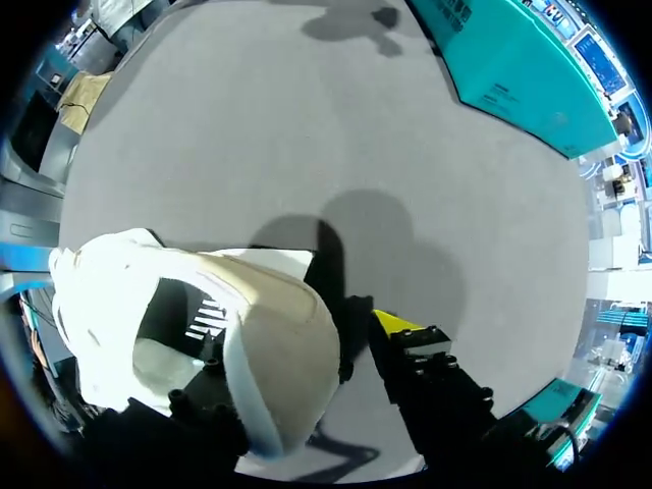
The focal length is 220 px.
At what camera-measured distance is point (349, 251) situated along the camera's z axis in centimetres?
15.5

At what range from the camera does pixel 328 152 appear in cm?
16.1

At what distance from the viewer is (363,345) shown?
149 mm

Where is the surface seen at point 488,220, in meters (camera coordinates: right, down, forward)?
(0.148, -0.014, 0.163)

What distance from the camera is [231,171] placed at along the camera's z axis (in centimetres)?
15.7

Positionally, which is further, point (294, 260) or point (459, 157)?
point (459, 157)

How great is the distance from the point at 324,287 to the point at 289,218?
0.184ft

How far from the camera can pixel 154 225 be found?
0.149 meters

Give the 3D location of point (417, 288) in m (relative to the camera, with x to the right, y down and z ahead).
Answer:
(0.067, 0.042, 0.155)

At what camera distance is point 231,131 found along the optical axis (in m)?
0.160

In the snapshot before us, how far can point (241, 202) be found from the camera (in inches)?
6.10

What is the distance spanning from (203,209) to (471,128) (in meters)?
0.267

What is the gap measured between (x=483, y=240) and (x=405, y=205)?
85 mm

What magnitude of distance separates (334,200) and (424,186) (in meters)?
0.075

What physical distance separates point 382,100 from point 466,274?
17.3 centimetres

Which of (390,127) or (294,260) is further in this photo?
(390,127)

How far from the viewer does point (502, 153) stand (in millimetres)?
172

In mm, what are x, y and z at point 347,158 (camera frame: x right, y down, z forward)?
(13, -60, 162)

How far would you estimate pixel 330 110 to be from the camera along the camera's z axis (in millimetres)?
165

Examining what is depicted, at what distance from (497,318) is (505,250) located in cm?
6.8
